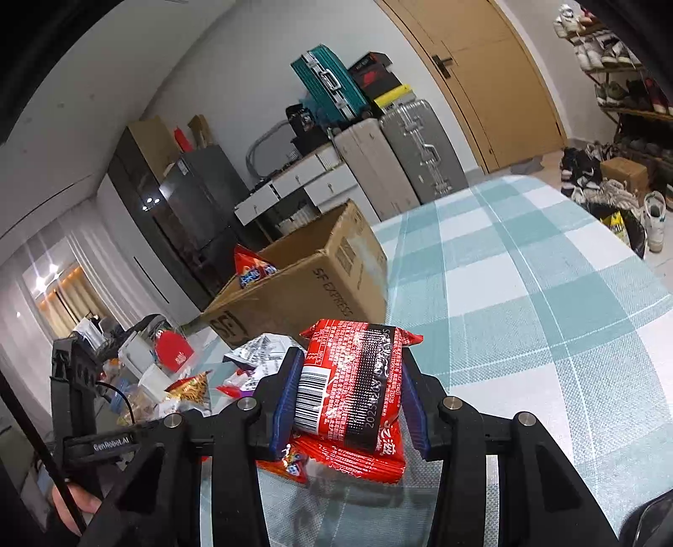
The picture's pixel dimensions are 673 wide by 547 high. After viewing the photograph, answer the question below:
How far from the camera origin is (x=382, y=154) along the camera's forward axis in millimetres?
1634

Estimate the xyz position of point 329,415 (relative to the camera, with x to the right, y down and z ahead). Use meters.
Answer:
(-0.007, 0.050, 0.098)

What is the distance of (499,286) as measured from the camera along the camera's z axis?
0.754 ft

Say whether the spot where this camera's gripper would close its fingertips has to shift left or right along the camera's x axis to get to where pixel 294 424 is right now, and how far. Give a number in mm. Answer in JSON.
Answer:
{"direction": "left", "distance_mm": 24}

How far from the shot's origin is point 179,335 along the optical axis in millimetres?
926

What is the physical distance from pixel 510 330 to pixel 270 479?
0.803 feet

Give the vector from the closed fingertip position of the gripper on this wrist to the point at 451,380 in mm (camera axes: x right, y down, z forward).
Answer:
(80, 32, 52)

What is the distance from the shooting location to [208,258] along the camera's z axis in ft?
8.823

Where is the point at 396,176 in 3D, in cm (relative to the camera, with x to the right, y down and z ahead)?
(34.5, -82.7, 170.4)

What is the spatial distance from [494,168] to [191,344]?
265.9cm

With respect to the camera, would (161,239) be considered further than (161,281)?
No

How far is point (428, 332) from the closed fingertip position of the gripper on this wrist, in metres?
0.133

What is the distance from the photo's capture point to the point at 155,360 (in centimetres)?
84.1

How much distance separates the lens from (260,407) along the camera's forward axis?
75 mm

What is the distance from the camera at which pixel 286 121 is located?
2046 millimetres

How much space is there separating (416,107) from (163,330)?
192.0 cm

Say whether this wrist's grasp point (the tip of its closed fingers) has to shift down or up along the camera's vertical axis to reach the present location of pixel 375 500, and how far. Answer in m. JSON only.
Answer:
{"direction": "down", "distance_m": 0.101}

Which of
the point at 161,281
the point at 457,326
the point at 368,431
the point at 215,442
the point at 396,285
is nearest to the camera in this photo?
the point at 215,442

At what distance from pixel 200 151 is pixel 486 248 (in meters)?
2.886

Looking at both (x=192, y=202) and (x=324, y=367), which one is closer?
(x=324, y=367)

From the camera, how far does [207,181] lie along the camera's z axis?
2.150 metres

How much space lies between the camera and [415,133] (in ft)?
4.801

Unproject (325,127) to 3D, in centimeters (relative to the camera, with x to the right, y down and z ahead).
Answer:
(-17.7, -129.5, 172.9)

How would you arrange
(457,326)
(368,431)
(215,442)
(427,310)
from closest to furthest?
(215,442)
(368,431)
(457,326)
(427,310)

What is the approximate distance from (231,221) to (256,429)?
2.643 m

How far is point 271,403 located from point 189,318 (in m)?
4.200

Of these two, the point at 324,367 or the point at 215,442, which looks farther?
the point at 324,367
